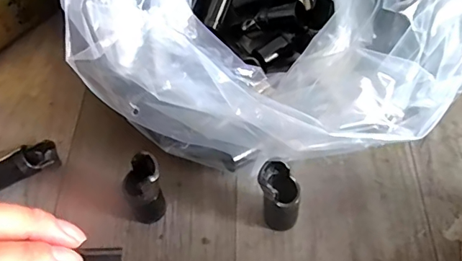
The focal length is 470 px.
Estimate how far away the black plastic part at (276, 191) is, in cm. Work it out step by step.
Endpoints: (274, 161), (285, 230)
Actual size ≈ 4.4 cm
Size in the image = √((285 - 274)² + (230 - 161)²) = 70 px
Distance from the camera = focal length · actual size / size in the image = 470 · 4.4 / 70 = 29.5 cm
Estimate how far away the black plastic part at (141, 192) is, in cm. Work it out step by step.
Endpoints: (136, 153), (149, 224)
Actual size ≈ 4.6 cm
Size in the image = √((149 - 136)² + (224 - 153)²) = 72 px
Distance from the camera = focal length · actual size / size in the image = 470 · 4.6 / 72 = 30.0 cm
